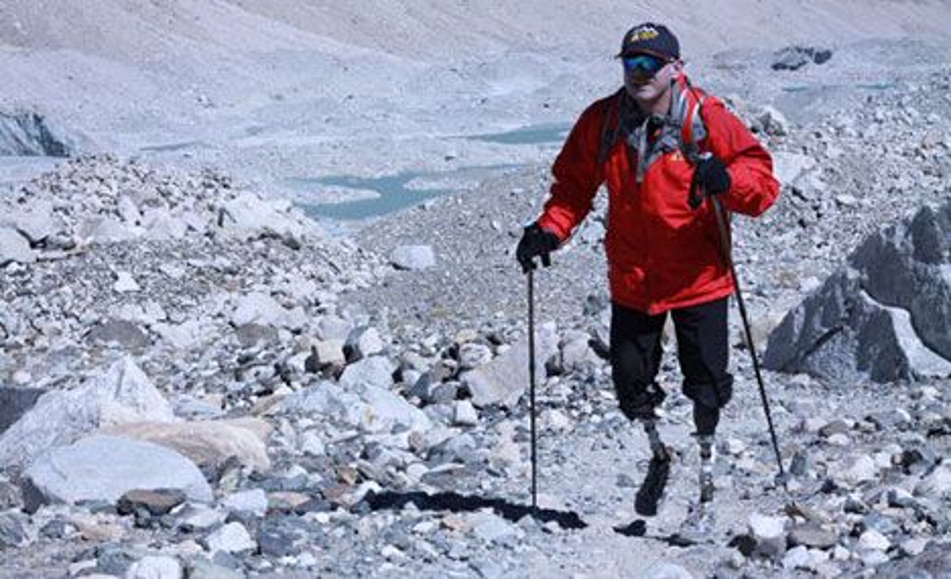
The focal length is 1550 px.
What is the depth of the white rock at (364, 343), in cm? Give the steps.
Opposite edges: (343, 350), (383, 337)
Actual size ≈ 24.5 cm
Size in the image = √((383 - 343)² + (350 - 337)²) = 42 px
Distance from the camera = focal length × actual size / size in the image = 1550 × 24.5 / 42 = 904.2 cm
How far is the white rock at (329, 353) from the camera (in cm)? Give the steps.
Opposite edges: (313, 353), (344, 353)
Actual size ≈ 18.2 cm
Size in the image = 344 - 313 = 31 px
Distance from the camera = focal length × actual size / size in the image = 1550 × 18.2 / 31 = 910.0 cm
